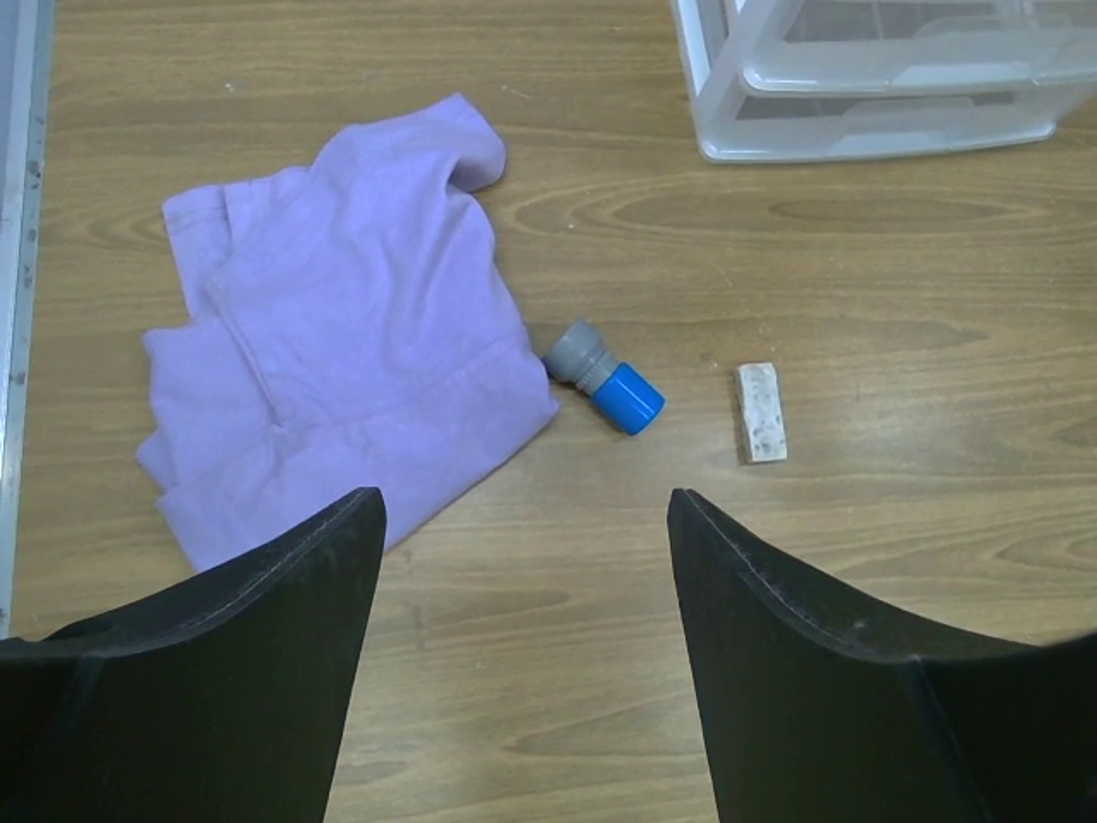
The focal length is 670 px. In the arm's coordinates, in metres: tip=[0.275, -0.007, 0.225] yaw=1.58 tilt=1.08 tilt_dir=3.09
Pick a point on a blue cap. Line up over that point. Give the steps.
Blue cap: pixel (626, 398)
Spot straight below the gripper: (496, 537)
Error right in the picture ≈ 0.064 m
Error up in the picture ≈ 0.069 m
Picture right, in the arm's axes = (cos(yaw), sin(yaw)) = (cos(1.58), sin(1.58)) = (-0.009, 1.000)
Picture up, in the arm's axes = (-sin(yaw), cos(yaw)) = (-1.000, -0.009)
Move = error right × picture right + error up × picture up = 0.064 × (-0.009, 1.000) + 0.069 × (-1.000, -0.009) = (-0.070, 0.063) m
New position = tip + move = (0.275, -0.007) + (-0.070, 0.063) = (0.205, 0.056) m
Length of the move = √((-0.070)² + 0.063²) = 0.094 m
Lined up to begin with (within 0.02 m)? 0.094 ≥ 0.02, so no
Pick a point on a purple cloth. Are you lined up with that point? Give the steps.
Purple cloth: pixel (352, 352)
Spot straight below the gripper: (496, 537)
Error right in the picture ≈ -0.073 m
Error up in the picture ≈ 0.088 m
Picture right, in the arm's axes = (cos(yaw), sin(yaw)) = (cos(1.58), sin(1.58)) = (-0.009, 1.000)
Picture up, in the arm's axes = (-sin(yaw), cos(yaw)) = (-1.000, -0.009)
Move = error right × picture right + error up × picture up = -0.073 × (-0.009, 1.000) + 0.088 × (-1.000, -0.009) = (-0.087, -0.074) m
New position = tip + move = (0.275, -0.007) + (-0.087, -0.074) = (0.188, -0.081) m
Length of the move = √((-0.087)² + (-0.074)²) = 0.114 m
Lined up (within 0.02 m)? 0.114 ≥ 0.02, so no
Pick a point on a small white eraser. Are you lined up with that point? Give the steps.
Small white eraser: pixel (756, 378)
Spot straight below the gripper: (496, 537)
Error right in the picture ≈ 0.141 m
Error up in the picture ≈ 0.087 m
Picture right, in the arm's axes = (cos(yaw), sin(yaw)) = (cos(1.58), sin(1.58)) = (-0.009, 1.000)
Picture up, in the arm's axes = (-sin(yaw), cos(yaw)) = (-1.000, -0.009)
Move = error right × picture right + error up × picture up = 0.141 × (-0.009, 1.000) + 0.087 × (-1.000, -0.009) = (-0.088, 0.140) m
New position = tip + move = (0.275, -0.007) + (-0.088, 0.140) = (0.187, 0.133) m
Length of the move = √((-0.088)² + 0.140²) = 0.165 m
Lined up (within 0.02 m)? 0.165 ≥ 0.02, so no
